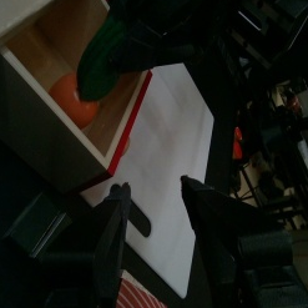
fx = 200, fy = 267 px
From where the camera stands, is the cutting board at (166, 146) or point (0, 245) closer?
Point (0, 245).
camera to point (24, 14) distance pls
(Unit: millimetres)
125 millimetres.
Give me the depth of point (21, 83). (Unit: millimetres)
134 millimetres.
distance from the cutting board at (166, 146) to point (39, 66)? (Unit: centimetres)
22.0 centimetres.
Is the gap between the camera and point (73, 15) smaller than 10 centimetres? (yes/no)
No.
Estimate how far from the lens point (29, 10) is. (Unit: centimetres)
12.8 centimetres.
